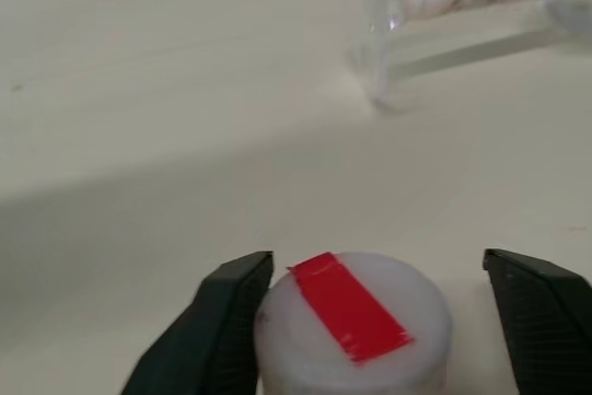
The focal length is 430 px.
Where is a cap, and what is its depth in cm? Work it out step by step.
Location: (352, 346)
Edge pixels: (256, 349), (448, 349)
Size in pixels = 448 - 256 = 192 px
Physical size ~ 3.5 cm
Distance from the camera = focal length * physical size / size in pixels = 430 * 3.5 / 192 = 7.8 cm
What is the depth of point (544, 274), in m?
0.079
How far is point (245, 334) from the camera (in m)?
0.080
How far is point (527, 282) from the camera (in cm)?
8.3
